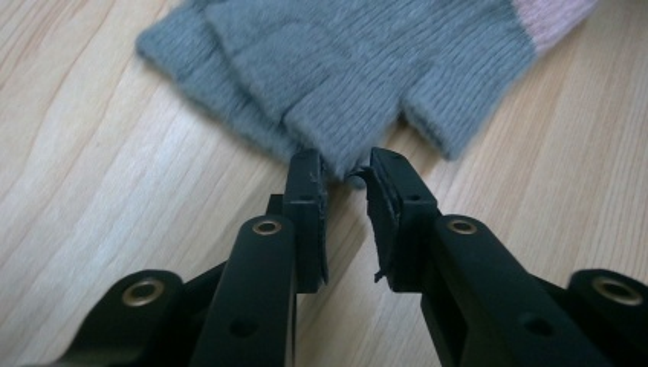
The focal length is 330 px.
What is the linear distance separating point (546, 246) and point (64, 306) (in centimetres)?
16.1

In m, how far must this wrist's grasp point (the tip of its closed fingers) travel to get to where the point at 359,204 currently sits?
0.01

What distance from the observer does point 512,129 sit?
13.5cm

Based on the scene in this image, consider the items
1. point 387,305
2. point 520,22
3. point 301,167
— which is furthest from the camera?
point 520,22

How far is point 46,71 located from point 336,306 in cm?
12.6

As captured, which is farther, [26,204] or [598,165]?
[598,165]

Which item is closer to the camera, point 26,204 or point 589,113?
point 26,204

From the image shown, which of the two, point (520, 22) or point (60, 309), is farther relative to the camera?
point (520, 22)

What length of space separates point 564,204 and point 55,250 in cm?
17.8

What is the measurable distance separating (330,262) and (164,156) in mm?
66

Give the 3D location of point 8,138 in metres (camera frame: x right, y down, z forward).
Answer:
(-0.100, -0.014, 0.105)

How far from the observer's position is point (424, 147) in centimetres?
12.4

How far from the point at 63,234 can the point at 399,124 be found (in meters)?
0.11

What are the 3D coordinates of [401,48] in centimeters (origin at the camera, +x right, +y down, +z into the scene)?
(2.8, -4.9, 12.1)

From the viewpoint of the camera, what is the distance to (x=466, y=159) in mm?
128

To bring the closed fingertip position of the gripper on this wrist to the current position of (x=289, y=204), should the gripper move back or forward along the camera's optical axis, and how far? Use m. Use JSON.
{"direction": "back", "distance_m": 0.034}

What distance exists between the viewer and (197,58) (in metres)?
0.10

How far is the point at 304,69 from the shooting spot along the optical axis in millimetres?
106

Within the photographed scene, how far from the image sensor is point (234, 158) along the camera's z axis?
0.375ft

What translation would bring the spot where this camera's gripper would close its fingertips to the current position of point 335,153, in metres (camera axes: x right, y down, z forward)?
(-0.001, -0.004, -0.009)

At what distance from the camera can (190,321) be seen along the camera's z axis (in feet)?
0.20

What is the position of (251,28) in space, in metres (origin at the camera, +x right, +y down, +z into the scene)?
(-0.024, -0.050, 0.107)

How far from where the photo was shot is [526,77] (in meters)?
0.14

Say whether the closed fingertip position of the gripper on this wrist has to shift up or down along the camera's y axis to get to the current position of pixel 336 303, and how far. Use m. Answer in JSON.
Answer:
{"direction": "down", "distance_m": 0.043}

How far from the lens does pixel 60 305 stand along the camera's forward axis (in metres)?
0.10

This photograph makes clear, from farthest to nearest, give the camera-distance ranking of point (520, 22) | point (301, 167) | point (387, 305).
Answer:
point (520, 22)
point (387, 305)
point (301, 167)

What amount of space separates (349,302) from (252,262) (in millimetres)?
54
